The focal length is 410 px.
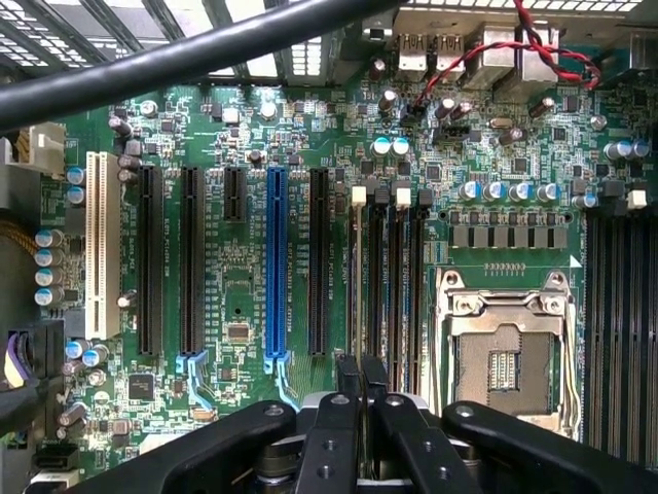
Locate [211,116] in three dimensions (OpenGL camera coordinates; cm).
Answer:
(-5.8, 6.7, -20.0)

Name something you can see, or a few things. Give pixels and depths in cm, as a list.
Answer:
- square silver-framed processor socket (504, 355): 20.6 cm

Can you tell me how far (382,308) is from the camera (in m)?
0.203

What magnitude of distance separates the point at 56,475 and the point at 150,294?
3.85 inches

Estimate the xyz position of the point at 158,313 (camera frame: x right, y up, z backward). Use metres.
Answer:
(-0.083, -0.030, -0.196)

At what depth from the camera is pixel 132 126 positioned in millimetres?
198

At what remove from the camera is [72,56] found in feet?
0.565

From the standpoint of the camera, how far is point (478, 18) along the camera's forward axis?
173 mm

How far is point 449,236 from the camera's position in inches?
8.04

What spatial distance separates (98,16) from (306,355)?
16.5 cm

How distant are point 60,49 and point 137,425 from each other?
174mm

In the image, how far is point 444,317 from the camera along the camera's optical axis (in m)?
0.205

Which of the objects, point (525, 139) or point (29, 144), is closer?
point (29, 144)

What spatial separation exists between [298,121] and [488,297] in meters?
0.131

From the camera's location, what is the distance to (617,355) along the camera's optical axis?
0.210 meters

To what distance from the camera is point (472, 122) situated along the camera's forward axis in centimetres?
20.7
